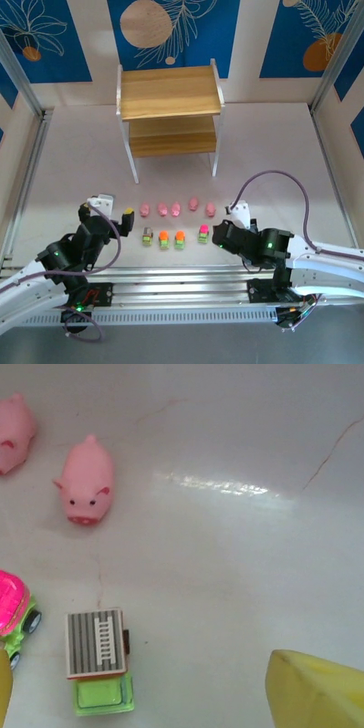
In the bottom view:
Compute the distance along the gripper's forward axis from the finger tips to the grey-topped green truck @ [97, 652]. Roughly 2.0 inches.
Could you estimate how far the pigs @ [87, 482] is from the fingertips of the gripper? Roughly 4.9 inches.
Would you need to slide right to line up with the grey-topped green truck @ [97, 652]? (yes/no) No.
